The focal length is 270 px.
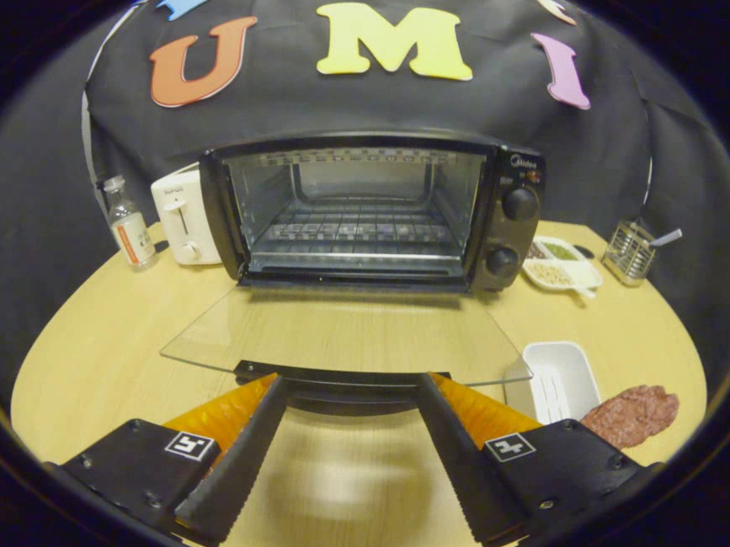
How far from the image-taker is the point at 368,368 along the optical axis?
0.775ft

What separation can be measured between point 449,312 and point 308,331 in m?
0.161

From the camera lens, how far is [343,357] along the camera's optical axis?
0.249 meters

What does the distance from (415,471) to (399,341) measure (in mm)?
152

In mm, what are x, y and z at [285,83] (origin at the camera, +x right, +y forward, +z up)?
(-178, 447, 500)

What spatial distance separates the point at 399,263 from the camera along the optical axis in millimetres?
323

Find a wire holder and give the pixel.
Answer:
[629, 252]

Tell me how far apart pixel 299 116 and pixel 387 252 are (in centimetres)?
44.2

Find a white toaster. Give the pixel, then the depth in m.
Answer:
(185, 215), 0.326 m

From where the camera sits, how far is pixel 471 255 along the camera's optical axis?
0.928ft

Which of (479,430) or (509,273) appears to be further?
(509,273)

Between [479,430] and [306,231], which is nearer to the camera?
[479,430]

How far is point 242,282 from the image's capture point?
0.310 meters

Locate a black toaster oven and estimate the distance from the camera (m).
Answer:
[509,219], 0.239 m

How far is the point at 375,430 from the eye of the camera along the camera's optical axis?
180mm

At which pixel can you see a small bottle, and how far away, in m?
[129,224], 0.330 m

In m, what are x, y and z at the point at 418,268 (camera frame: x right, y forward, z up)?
(0.062, 0.314, 0.007)

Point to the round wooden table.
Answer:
[97,363]

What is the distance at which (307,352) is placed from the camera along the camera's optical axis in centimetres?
25.4

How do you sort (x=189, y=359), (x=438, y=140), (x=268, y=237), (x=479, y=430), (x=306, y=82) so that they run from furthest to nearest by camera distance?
(x=306, y=82), (x=268, y=237), (x=189, y=359), (x=438, y=140), (x=479, y=430)

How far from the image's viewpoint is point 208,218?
265mm

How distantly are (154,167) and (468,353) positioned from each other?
2.683ft

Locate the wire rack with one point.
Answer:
(354, 232)
